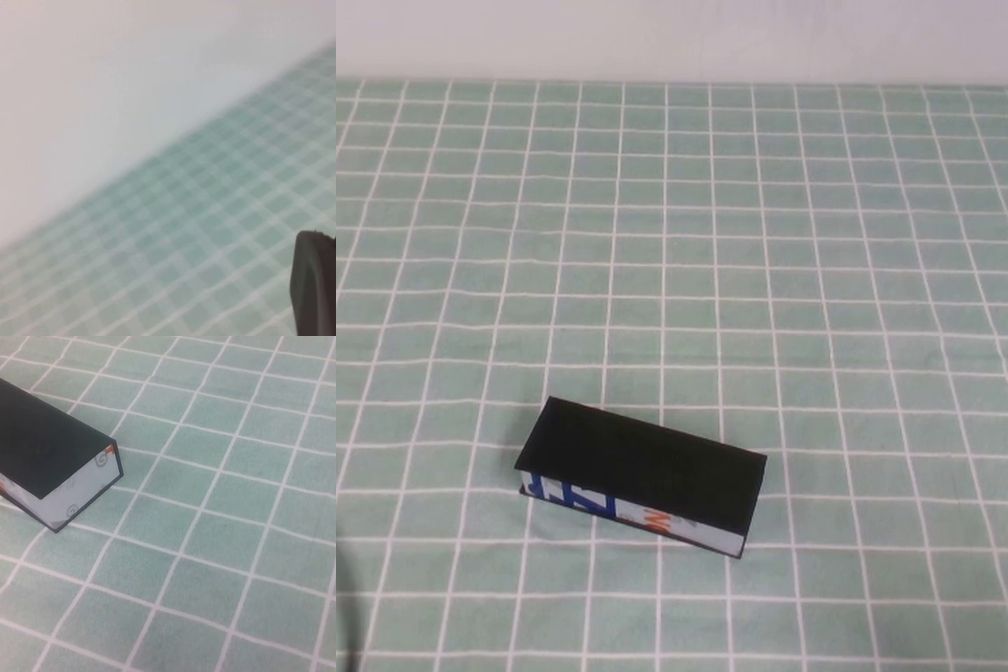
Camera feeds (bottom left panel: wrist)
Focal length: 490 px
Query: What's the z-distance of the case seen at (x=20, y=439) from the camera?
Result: About 14 inches.
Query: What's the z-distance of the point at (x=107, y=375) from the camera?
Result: About 18 inches.
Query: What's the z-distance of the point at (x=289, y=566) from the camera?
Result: About 12 inches.
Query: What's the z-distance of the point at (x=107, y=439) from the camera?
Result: About 14 inches.
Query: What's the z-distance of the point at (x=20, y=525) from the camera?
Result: About 14 inches.
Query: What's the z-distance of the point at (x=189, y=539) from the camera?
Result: About 13 inches.
